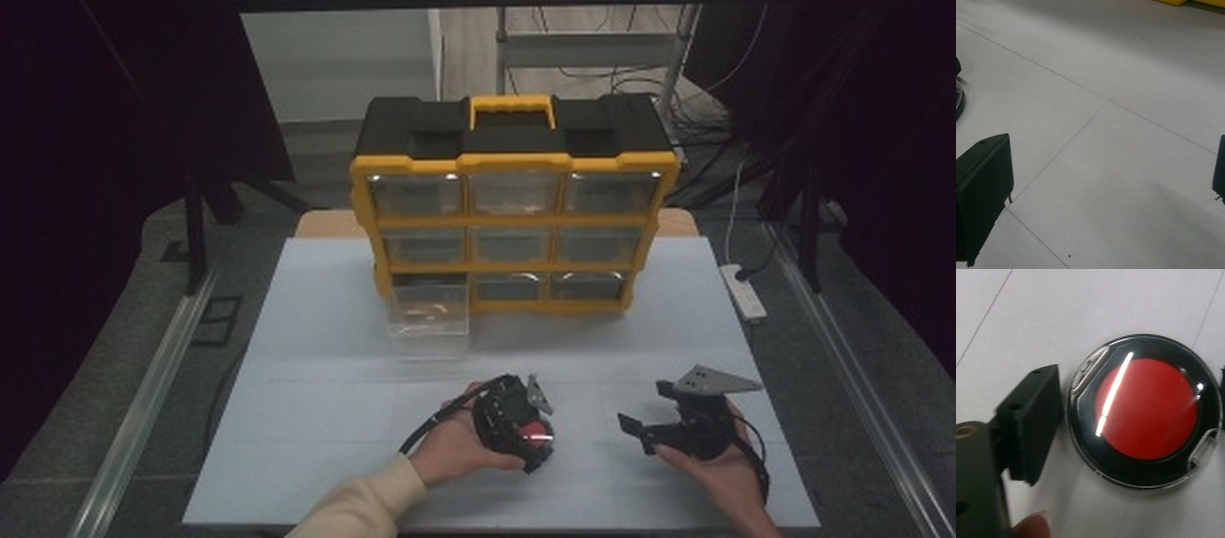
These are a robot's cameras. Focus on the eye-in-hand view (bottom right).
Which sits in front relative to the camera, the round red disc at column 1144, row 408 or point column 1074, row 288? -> The round red disc at column 1144, row 408 sits closer.
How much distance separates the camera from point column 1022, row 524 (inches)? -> Looks like 3.8 inches.
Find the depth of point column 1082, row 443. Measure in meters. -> About 0.097 meters.
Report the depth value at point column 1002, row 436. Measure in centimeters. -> The camera is 7.5 centimeters from point column 1002, row 436.
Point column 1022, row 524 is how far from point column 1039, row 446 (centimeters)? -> I'd say 3.6 centimeters.
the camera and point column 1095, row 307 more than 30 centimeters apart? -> No
